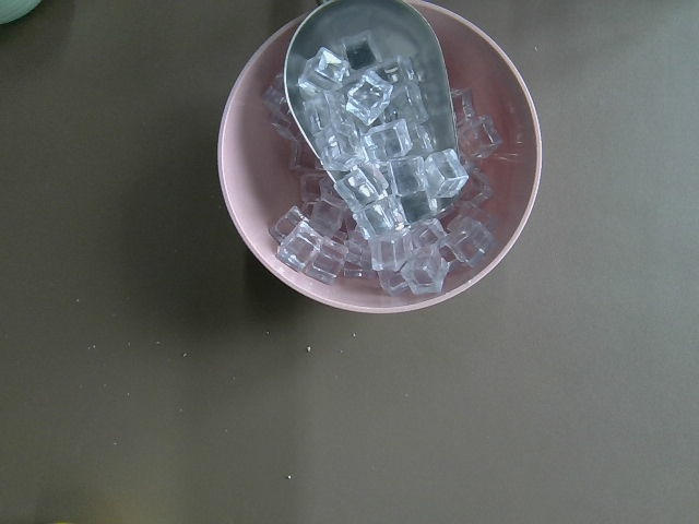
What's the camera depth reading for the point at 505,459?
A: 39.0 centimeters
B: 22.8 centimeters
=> A
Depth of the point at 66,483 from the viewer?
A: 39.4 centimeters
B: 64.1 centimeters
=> A
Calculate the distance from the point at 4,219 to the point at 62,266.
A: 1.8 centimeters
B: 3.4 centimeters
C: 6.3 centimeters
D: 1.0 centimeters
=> C
